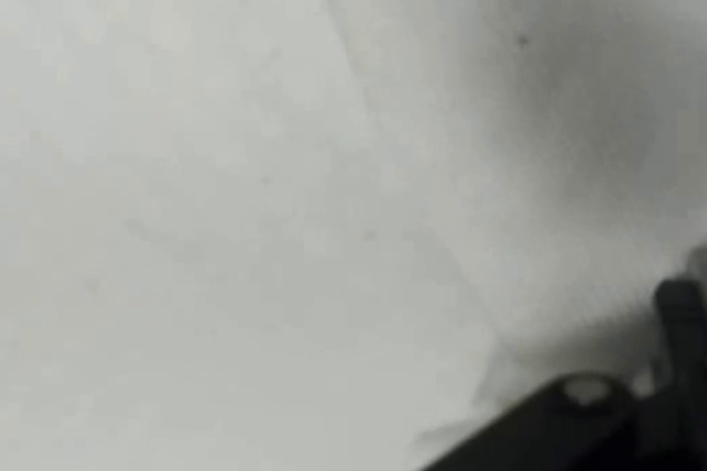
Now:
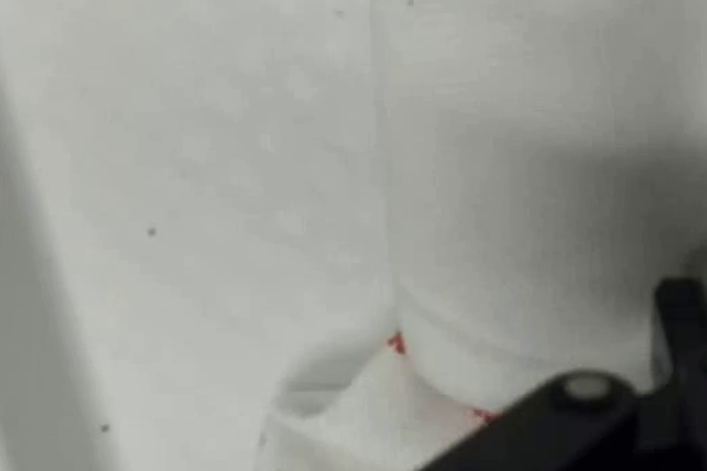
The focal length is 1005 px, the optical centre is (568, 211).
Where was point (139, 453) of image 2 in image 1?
out of view
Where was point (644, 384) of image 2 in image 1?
moved
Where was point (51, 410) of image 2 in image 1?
out of view
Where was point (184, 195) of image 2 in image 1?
out of view
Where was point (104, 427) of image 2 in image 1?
out of view
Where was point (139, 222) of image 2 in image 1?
out of view
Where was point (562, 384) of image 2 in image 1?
on the gripper
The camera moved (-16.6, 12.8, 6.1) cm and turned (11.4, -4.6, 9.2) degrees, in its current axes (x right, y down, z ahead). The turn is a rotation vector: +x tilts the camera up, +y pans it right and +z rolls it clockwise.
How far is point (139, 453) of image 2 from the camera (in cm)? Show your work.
Same point in image 1: out of view, so can't triangulate
Depth by eye ≈ 23.7 cm
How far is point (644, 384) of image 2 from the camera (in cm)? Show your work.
Same point in image 1: it moved, so can't triangulate
Depth by eye ≈ 18.3 cm
